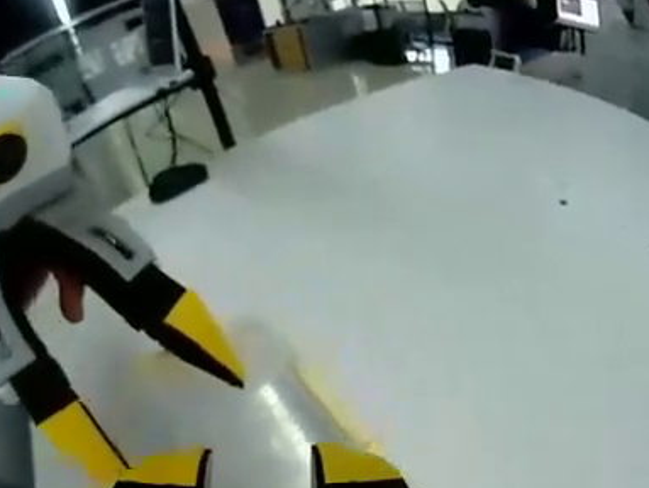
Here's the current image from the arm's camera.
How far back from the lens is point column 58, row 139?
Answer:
Approximately 112 mm.
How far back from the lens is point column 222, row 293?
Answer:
Approximately 322 mm.
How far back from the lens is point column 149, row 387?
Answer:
Approximately 246 mm.
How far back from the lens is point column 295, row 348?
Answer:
Approximately 263 mm.
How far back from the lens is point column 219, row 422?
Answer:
Approximately 218 mm.
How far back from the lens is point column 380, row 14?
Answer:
Approximately 4109 mm.
